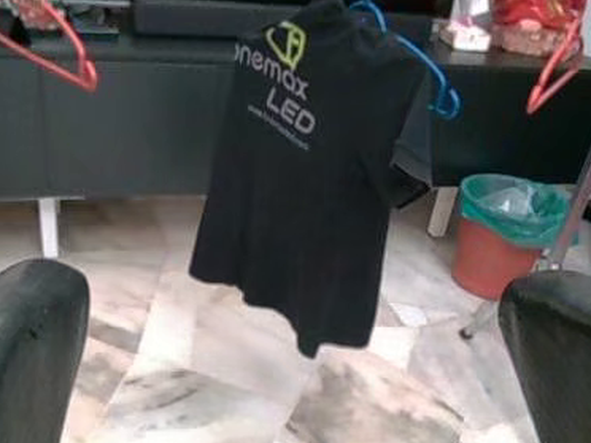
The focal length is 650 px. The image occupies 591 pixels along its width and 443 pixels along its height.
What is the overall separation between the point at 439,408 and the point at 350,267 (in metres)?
0.47

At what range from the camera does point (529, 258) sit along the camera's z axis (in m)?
1.55

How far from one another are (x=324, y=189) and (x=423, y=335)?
0.65 m

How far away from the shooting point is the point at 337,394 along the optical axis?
1244mm

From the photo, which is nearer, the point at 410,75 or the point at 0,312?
the point at 0,312

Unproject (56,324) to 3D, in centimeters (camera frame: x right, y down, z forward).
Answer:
(-3.2, 1.4, 8.3)

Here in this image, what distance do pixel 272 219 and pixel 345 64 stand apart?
285 millimetres

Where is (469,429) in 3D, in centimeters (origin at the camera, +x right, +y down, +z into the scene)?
(32.4, 39.2, 120.3)

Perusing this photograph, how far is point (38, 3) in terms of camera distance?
3.032 ft

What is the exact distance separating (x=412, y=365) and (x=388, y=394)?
115 millimetres

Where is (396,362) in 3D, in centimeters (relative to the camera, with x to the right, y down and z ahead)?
(21.0, 30.0, 135.1)

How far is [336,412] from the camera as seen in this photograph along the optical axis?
1.20 meters

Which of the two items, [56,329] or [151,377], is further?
[151,377]

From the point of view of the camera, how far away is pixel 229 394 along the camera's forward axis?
120.6 cm

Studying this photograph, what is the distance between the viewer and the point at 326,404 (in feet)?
4.00

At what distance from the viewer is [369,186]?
0.89 meters

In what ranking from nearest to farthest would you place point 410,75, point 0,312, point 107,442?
point 0,312, point 410,75, point 107,442

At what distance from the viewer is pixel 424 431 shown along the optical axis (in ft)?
3.89

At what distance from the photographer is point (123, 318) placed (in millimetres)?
1372

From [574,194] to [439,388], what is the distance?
461 mm

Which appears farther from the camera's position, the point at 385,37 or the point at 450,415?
the point at 450,415

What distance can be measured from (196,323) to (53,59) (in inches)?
24.51

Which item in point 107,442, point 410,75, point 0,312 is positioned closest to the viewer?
point 0,312
